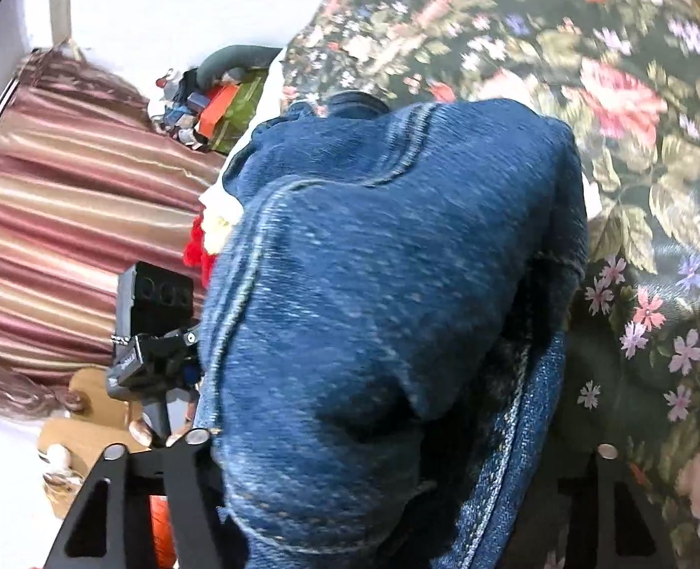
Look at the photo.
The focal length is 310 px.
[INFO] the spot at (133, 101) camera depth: 144 centimetres.
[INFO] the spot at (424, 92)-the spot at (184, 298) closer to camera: The spot at (424, 92).
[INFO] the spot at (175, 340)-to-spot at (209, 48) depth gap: 107 centimetres.
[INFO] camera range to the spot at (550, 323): 7 centimetres.
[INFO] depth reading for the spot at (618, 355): 8 centimetres.
